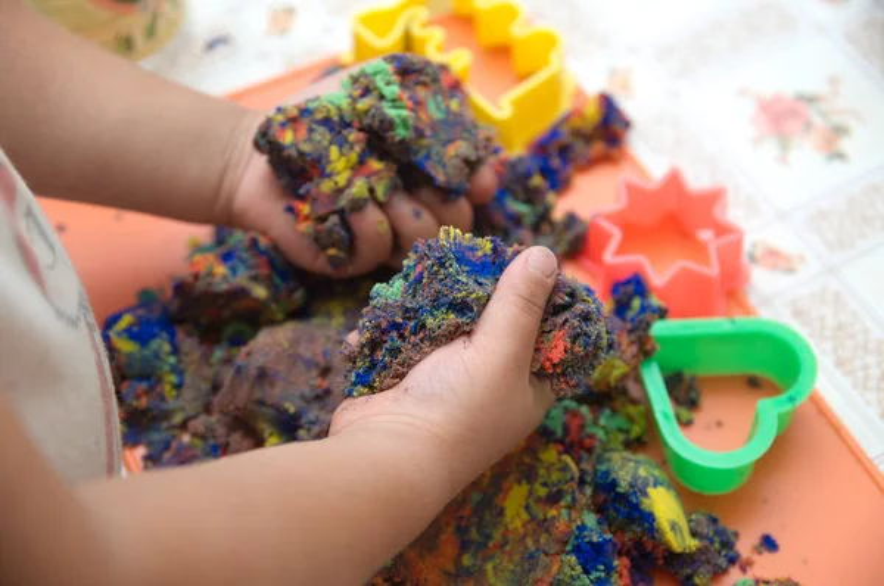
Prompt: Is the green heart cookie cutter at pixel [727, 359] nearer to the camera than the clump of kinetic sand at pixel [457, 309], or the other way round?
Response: the clump of kinetic sand

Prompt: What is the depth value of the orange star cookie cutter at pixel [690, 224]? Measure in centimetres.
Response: 50.6 centimetres

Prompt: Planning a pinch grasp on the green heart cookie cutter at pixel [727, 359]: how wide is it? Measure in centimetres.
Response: 6.5 centimetres

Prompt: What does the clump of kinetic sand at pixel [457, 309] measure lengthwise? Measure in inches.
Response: 2.9 inches

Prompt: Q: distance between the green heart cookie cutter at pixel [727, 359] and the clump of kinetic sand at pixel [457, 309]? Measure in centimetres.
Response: 13.3 centimetres

